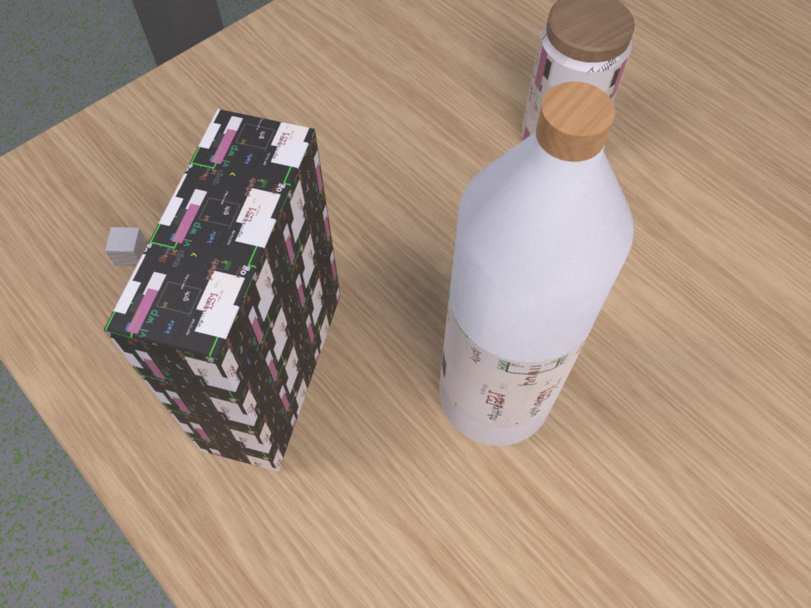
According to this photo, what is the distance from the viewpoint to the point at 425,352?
1.940ft

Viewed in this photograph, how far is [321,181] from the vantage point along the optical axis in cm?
47.8

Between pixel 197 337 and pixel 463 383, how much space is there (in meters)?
0.186

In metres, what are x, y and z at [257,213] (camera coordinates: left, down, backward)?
(0.082, -0.050, -0.407)

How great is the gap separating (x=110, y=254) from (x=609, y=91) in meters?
0.435

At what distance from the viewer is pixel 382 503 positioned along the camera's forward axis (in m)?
0.533

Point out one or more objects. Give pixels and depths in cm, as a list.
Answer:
- block (125, 245): 61.1 cm

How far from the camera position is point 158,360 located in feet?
1.289

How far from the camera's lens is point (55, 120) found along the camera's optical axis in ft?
6.119

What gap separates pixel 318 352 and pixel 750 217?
1.312 feet

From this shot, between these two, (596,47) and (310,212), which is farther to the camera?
(596,47)

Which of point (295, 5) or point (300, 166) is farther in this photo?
point (295, 5)

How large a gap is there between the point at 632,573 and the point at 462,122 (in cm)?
42.5

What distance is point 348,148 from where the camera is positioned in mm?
692

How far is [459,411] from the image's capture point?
0.527 metres

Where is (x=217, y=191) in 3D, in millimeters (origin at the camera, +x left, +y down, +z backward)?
(106, -63, -414)

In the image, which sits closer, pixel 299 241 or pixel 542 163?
pixel 542 163

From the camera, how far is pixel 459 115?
28.04 inches
